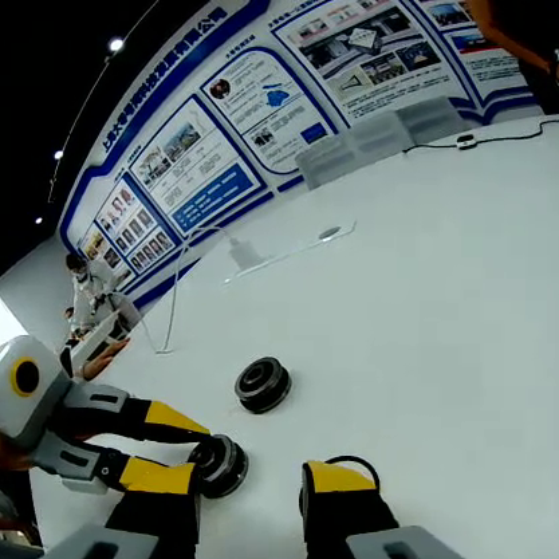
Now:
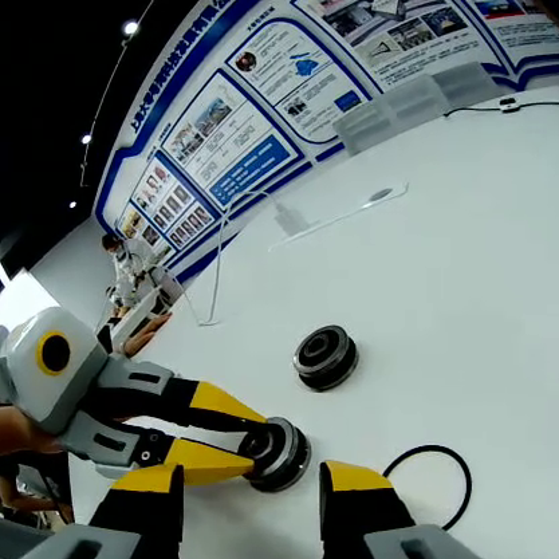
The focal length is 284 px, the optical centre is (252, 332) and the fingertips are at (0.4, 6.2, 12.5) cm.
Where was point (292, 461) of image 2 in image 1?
[231, 471]
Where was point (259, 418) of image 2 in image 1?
[204, 431]
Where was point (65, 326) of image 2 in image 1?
[35, 353]
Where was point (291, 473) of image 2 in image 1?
[230, 482]
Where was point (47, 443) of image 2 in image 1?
[18, 458]
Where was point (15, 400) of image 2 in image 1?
out of view
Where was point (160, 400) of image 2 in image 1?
[118, 417]
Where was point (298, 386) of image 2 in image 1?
[237, 409]
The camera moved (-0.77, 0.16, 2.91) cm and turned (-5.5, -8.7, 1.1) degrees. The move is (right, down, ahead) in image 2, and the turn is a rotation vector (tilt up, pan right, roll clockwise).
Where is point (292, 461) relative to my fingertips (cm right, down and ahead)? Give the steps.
Same point in image 1: (231, 471)
Lens distortion: too large to triangulate
Estimated depth ~ 13.7 cm
Right of the camera ~ 2.1 cm
Down from the camera ~ 6.8 cm
Offset = (right, down, depth) - fingertips = (2.1, 6.8, 13.7) - (0.4, 6.2, 12.5) = (1.7, 0.6, 1.2) cm
Between the fingers? maybe
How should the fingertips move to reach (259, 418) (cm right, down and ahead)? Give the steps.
Same point in image 1: (204, 431)
Lens distortion: too large to triangulate
Estimated depth ~ 15.6 cm
Right of the camera ~ 0.4 cm
Down from the camera ~ 4.9 cm
Offset = (right, down, depth) - fingertips = (0.4, 4.9, 15.6) - (0.4, 6.2, 12.5) = (0.0, -1.3, 3.1) cm
Between the fingers? no
